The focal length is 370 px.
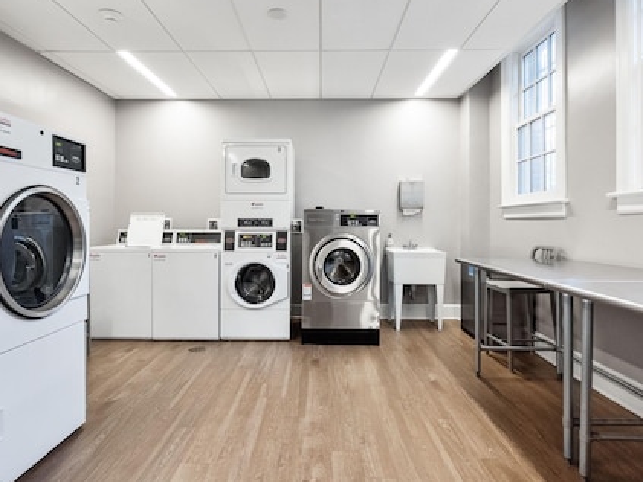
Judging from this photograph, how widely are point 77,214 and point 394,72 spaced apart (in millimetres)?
3004

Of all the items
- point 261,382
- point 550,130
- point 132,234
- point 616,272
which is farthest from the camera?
point 132,234

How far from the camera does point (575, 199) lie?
2.69 m

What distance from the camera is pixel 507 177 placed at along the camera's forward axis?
3743 mm

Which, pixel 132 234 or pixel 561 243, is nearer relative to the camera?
pixel 561 243

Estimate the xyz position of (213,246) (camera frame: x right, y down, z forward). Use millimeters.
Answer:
(-1051, 45, 3561)

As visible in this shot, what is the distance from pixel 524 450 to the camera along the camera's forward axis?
182cm

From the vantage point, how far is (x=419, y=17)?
2.59m

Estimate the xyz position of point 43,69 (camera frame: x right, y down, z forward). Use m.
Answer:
(-2.52, -1.56, 3.27)

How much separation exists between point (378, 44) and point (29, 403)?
3203mm

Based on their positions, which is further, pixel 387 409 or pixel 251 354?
pixel 251 354

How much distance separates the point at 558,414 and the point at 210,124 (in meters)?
4.23

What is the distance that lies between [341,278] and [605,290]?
233 cm

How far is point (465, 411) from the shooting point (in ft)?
7.23

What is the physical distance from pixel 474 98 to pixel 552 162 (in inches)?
56.0

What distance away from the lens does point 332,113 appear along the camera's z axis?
4382 mm

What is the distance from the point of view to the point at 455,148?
441cm

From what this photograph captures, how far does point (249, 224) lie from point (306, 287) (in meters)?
0.82

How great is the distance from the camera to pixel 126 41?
294 centimetres

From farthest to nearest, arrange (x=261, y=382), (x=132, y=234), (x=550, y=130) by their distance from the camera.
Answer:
(x=132, y=234) → (x=550, y=130) → (x=261, y=382)

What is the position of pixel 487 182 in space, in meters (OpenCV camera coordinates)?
(1.86, -0.67, 4.15)

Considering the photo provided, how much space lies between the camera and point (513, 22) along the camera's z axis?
8.76ft

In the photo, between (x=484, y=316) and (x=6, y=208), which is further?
(x=484, y=316)
